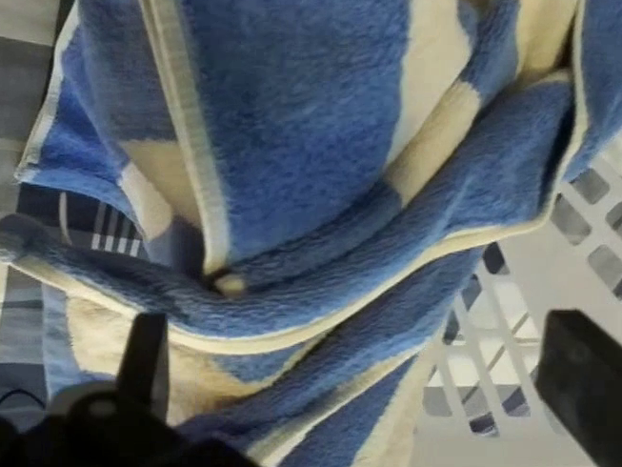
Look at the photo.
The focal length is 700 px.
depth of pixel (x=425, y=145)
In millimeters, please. Around 280 millimeters
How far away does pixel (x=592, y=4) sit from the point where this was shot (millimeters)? Around 391 millimeters
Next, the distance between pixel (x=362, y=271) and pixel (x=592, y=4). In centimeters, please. Around 22.9 centimeters
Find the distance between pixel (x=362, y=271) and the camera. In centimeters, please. Around 25.8 centimeters
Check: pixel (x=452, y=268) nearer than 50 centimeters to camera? Yes
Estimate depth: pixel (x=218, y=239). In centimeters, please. Around 22.7 centimeters
